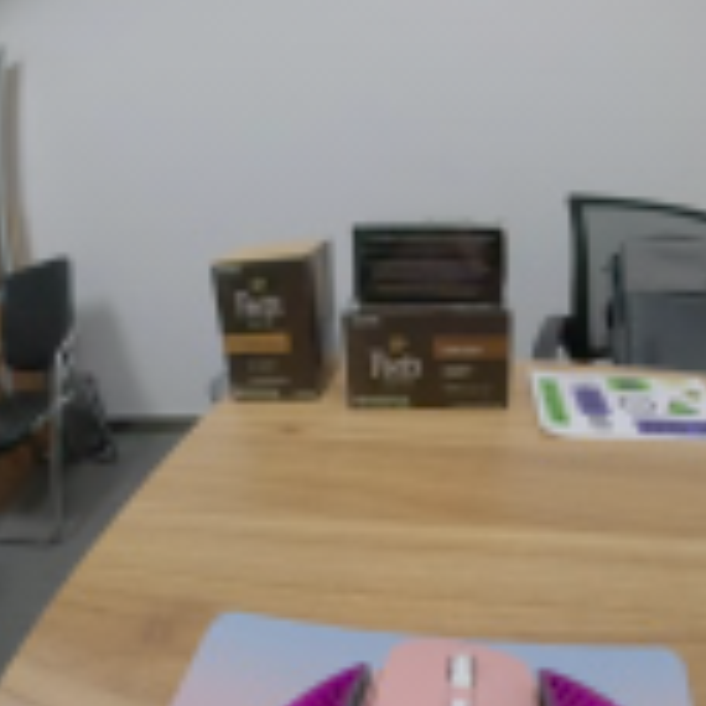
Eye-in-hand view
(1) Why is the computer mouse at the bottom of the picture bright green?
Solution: The mouse isn't green; it's pink.
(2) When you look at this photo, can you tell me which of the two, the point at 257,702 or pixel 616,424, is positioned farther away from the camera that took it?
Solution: Pixel 616,424
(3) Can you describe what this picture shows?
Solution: A wooden table holds some dark brown boxes, a white sheet with green and purple shapes, and a pink mouse on a pale blue mat, with chairs and a plain wall behind.
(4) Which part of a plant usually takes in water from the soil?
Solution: The roots
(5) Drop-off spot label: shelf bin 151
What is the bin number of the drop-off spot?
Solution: Bin 151
